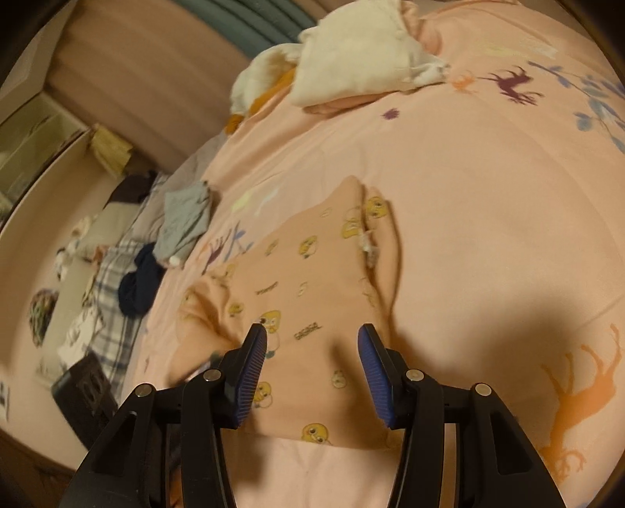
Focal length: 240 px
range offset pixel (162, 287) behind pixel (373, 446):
21.1 inches
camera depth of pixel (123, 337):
26.1 inches
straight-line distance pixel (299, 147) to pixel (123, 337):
34.4 inches
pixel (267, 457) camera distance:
5.8 inches
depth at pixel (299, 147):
16.8 inches
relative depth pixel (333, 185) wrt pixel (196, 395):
8.6 inches
